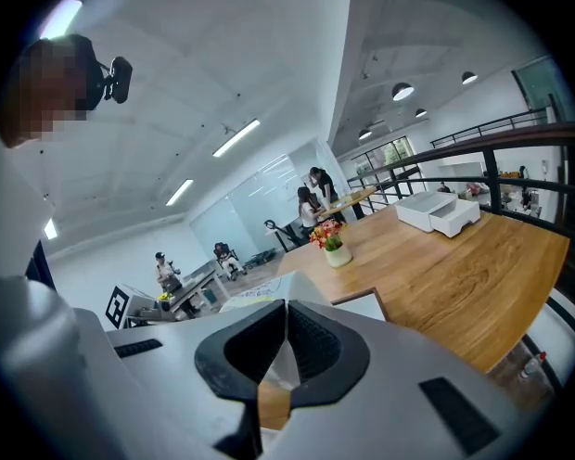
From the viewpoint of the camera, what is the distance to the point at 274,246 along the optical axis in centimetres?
399.6

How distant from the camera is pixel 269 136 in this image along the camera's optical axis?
329.3 centimetres

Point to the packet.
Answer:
(259, 294)

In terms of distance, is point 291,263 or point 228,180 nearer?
point 291,263

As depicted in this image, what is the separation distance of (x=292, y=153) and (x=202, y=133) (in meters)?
2.29

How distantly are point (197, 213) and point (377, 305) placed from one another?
203.72 inches

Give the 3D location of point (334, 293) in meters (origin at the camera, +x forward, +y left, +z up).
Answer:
(0.431, -0.156, -0.211)

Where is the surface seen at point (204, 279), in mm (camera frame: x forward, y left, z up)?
(1957, 1312, -786)

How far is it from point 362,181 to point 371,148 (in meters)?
3.75

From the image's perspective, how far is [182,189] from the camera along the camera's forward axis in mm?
3039

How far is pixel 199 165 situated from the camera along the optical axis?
11.439ft

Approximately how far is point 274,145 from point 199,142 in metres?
1.89

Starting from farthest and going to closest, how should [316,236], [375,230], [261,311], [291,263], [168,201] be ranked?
1. [168,201]
2. [291,263]
3. [375,230]
4. [316,236]
5. [261,311]

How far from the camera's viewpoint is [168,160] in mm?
2699

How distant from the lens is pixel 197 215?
4.24 meters

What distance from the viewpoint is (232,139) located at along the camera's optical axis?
2.45 metres

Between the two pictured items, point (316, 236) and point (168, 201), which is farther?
point (168, 201)

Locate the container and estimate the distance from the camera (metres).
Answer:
(369, 306), 0.224 metres

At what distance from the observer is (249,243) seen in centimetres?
412.4
